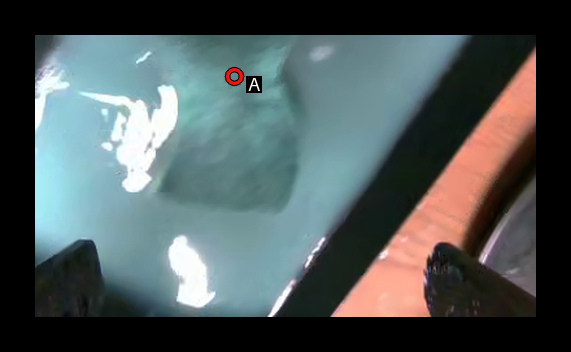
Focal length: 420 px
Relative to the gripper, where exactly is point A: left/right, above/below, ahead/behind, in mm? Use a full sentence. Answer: The TCP reaches point A after a tool-frame translation of 12 mm to the left, 7 mm up and 100 mm forward.
